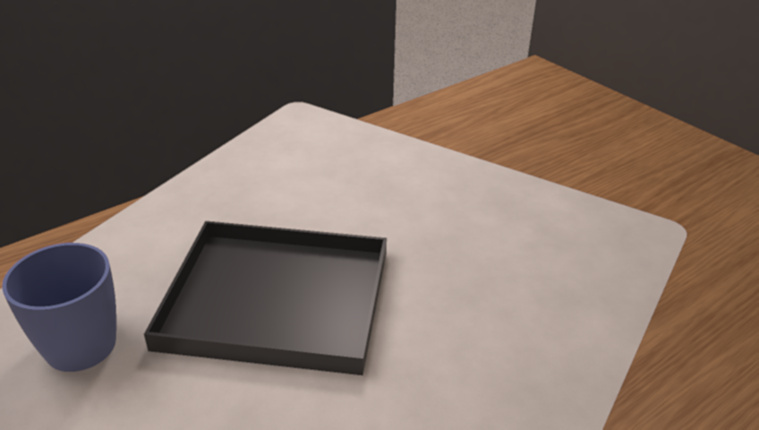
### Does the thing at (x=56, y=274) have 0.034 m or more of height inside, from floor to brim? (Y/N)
Y

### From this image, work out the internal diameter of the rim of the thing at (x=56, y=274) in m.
0.063 m

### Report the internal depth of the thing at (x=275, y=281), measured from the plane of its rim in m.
0.015 m

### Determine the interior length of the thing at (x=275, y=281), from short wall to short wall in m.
0.153 m

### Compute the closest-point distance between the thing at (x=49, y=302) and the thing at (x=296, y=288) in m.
0.021 m

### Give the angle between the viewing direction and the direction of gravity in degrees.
53°

